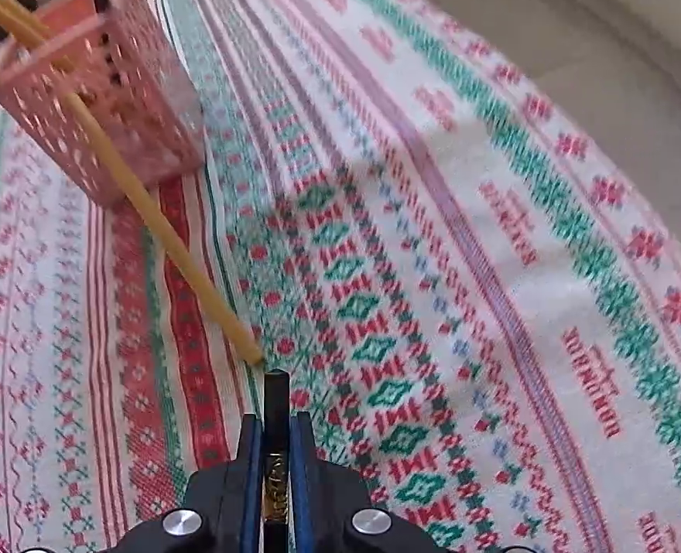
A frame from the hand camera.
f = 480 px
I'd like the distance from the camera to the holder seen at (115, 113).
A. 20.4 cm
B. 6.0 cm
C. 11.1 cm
A.
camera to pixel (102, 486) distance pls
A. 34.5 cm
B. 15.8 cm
B.
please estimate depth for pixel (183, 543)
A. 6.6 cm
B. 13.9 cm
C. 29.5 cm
A.
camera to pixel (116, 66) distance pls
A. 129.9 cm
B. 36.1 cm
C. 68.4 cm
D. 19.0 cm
D.
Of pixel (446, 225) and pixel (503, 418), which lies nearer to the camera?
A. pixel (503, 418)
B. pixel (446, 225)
A.
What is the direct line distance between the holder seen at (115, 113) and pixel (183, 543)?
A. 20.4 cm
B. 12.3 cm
A.
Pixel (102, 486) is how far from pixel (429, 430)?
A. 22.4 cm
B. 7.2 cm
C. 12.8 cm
C.
